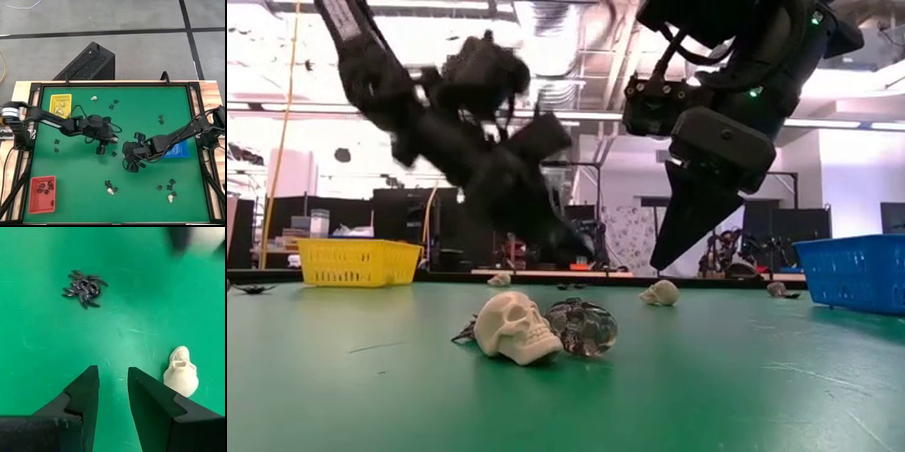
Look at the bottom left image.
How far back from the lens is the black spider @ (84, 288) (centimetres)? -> 14.9 centimetres
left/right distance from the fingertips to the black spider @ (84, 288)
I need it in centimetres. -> 1.9 centimetres left
